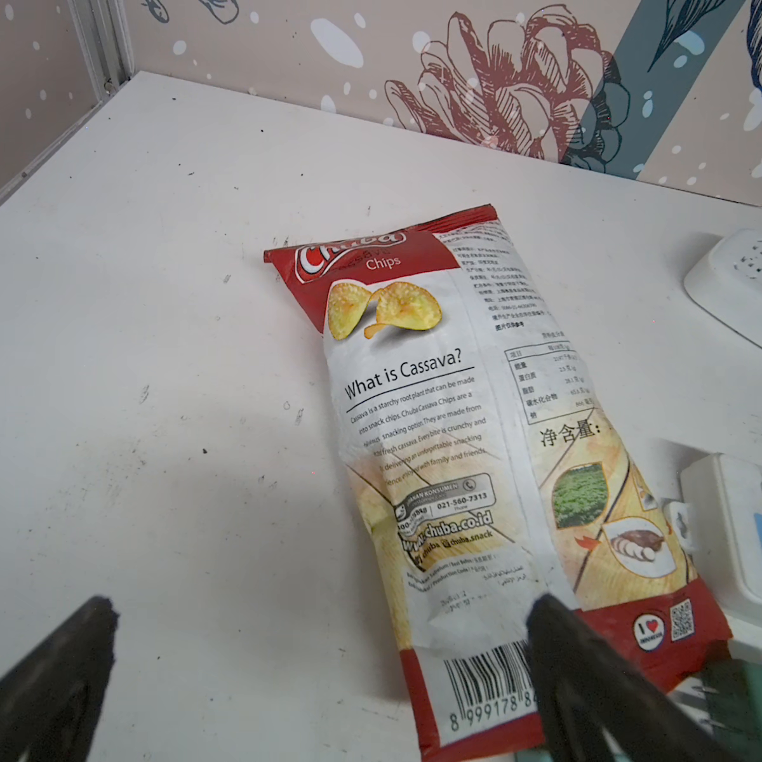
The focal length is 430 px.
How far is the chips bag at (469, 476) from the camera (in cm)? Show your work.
Physical span ≈ 13.8 cm
Edges: (360, 511), (615, 431)
Span in pixels = √((615 - 360)² + (511 - 431)²) = 267 px
Depth = focal length × physical span / span in pixels = 430 × 13.8 / 267 = 22.2 cm
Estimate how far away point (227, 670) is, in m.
0.198
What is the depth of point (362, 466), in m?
0.226
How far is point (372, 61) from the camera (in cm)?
47.8
